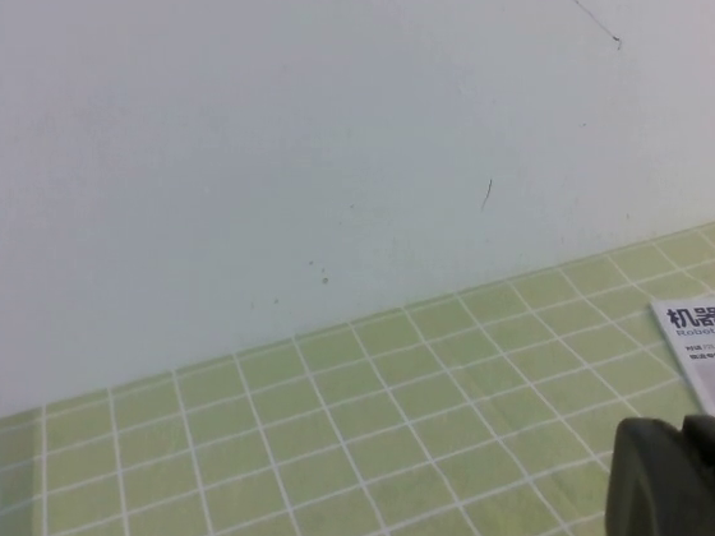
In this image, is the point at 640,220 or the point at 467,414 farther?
the point at 640,220

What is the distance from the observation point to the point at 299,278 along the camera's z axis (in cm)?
64.0

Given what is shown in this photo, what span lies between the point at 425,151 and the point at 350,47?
0.109 metres

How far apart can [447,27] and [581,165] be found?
192 mm

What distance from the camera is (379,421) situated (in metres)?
0.562

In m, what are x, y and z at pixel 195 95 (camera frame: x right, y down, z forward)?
(-0.110, -0.118, 0.529)

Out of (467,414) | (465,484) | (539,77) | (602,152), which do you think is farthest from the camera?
(602,152)

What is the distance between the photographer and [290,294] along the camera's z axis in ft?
2.114

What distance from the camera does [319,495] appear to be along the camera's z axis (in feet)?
1.661

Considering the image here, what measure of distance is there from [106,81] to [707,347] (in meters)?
0.478

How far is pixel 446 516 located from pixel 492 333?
0.652 feet

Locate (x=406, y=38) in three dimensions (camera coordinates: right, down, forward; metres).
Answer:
(0.035, -0.165, 0.558)

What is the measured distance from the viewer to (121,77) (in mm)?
508

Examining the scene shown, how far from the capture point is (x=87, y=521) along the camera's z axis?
508 mm

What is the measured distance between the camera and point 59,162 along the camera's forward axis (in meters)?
0.523

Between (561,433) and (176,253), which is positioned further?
(176,253)

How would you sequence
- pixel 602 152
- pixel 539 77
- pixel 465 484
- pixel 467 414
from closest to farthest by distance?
pixel 465 484 → pixel 467 414 → pixel 539 77 → pixel 602 152

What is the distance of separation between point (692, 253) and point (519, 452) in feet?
1.033

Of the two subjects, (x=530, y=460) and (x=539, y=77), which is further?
(x=539, y=77)

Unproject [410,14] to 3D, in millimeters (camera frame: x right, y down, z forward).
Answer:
(37, -179, 549)

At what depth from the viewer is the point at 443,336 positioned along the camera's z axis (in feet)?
2.123

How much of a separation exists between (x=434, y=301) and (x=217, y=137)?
253 mm

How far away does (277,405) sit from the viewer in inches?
23.21
